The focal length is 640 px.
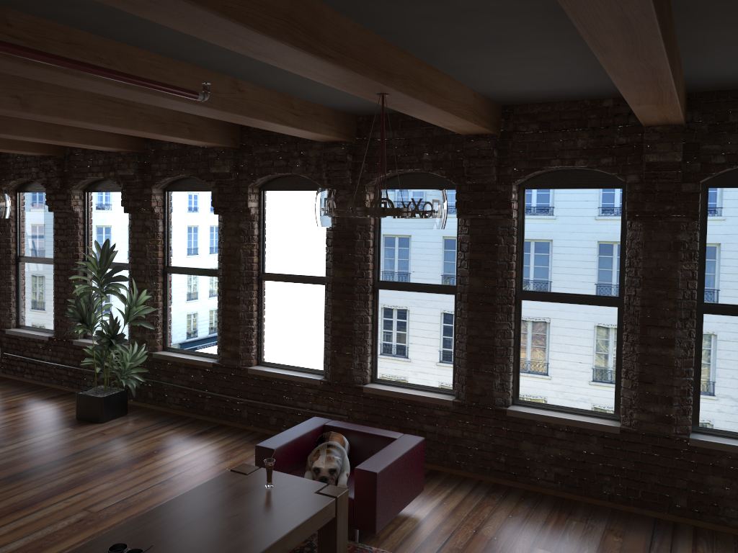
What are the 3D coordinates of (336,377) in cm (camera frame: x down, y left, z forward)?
(134, 33, 657)

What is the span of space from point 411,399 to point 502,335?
1.12 metres

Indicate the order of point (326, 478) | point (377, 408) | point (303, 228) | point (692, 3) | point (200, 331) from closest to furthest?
1. point (692, 3)
2. point (326, 478)
3. point (377, 408)
4. point (303, 228)
5. point (200, 331)

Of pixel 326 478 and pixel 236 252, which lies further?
pixel 236 252

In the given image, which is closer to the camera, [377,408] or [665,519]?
[665,519]

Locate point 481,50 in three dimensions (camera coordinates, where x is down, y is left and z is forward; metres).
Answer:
(-1.18, -0.67, 3.82)

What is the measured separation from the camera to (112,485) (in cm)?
558

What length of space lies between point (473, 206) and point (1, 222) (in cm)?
711

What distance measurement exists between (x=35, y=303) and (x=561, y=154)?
757 centimetres

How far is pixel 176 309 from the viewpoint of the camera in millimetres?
7834

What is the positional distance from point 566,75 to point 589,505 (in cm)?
352

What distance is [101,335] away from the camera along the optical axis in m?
7.17

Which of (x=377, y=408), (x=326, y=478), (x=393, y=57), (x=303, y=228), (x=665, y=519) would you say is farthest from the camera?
(x=303, y=228)

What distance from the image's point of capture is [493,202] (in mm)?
5689

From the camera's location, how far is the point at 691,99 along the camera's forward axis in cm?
493

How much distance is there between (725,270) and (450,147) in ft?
8.14

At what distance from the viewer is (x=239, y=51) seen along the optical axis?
293 cm

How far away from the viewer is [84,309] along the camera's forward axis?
7.43 metres

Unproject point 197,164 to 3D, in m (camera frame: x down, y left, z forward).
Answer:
(-0.95, 1.96, 7.32)

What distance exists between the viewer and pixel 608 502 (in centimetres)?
533

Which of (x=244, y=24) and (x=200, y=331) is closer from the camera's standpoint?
(x=244, y=24)

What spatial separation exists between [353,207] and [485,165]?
2344mm

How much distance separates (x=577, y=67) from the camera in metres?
4.20
